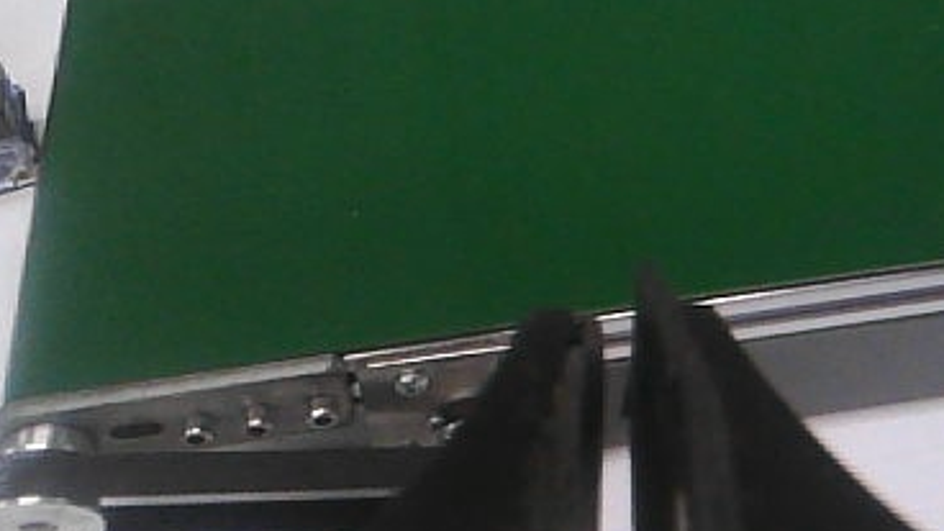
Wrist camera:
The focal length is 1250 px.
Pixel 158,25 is 0.07 m above the table.
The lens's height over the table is 0.33 m.
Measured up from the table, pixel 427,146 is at 0.07 m.
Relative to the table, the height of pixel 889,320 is 0.05 m.
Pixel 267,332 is 0.07 m above the table.
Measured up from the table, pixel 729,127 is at 0.07 m.
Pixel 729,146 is 0.07 m above the table.
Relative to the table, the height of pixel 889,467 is 0.00 m.
